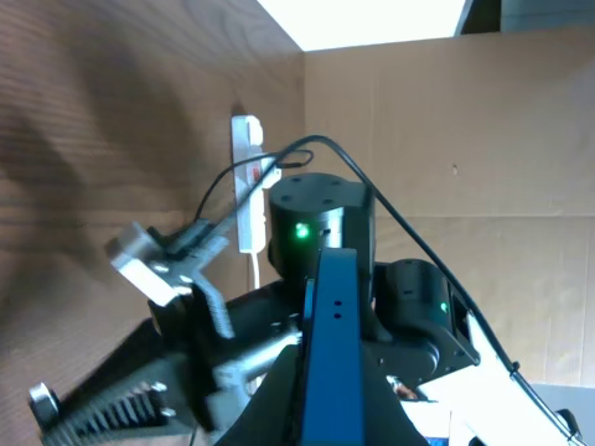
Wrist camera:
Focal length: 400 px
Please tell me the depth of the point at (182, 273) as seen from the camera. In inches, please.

9.2 in

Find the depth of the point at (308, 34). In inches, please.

34.6 in

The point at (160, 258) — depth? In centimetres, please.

22.6 cm

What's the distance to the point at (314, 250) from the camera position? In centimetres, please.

24.3 cm

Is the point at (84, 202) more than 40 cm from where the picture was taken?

no

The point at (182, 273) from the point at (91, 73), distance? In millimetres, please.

212 mm

